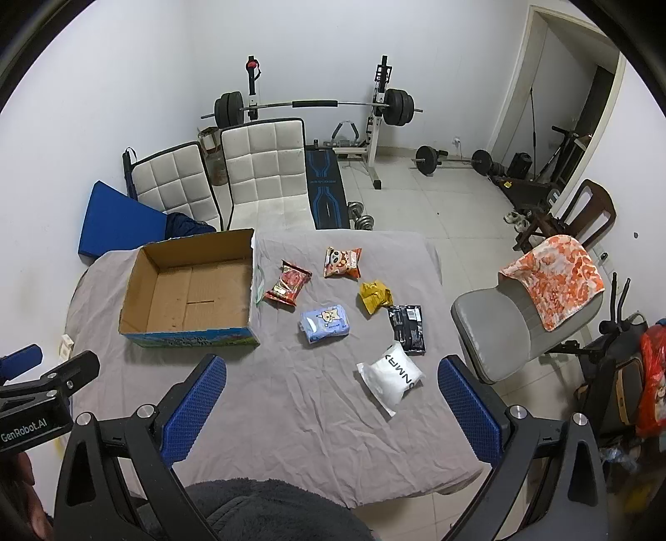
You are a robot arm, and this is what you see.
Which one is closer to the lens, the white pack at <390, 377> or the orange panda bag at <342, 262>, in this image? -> The white pack sits closer.
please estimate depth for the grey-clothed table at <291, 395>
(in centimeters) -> Roughly 48.5 cm.
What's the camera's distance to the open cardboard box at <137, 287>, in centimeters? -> I'd say 51.9 cm.
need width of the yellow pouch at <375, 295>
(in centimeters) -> Probably around 6.9 cm.
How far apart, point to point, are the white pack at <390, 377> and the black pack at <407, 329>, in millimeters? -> ~138 mm
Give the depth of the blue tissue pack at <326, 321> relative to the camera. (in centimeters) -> Looks like 55.1 cm.
